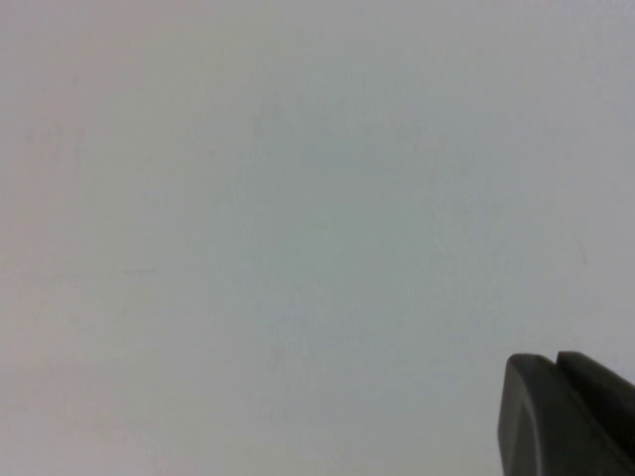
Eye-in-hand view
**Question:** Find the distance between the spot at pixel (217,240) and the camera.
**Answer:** approximately 26.8 in

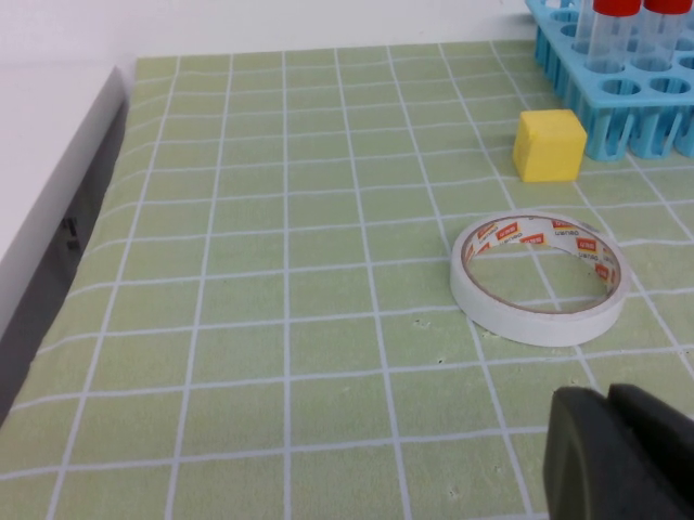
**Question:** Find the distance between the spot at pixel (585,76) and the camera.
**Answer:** approximately 18.7 in

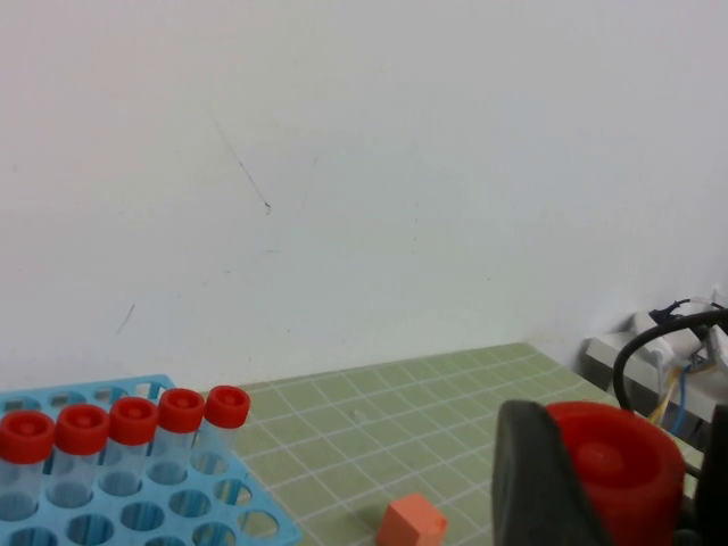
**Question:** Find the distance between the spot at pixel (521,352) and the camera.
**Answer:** approximately 40.1 in

